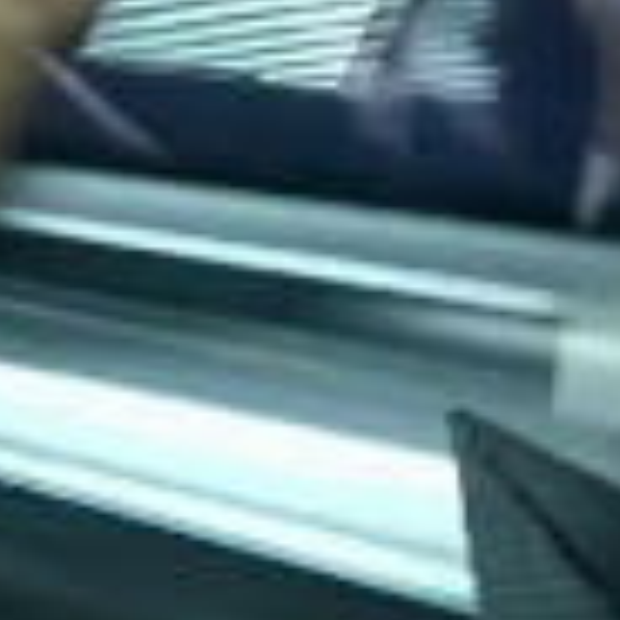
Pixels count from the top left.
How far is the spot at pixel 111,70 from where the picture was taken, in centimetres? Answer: 17.3
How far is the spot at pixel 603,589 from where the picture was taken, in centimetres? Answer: 15.8
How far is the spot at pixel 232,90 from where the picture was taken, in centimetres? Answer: 16.9
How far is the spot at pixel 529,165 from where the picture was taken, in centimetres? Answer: 16.2
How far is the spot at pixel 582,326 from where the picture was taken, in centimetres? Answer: 18.2
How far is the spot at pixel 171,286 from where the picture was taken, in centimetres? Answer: 20.9
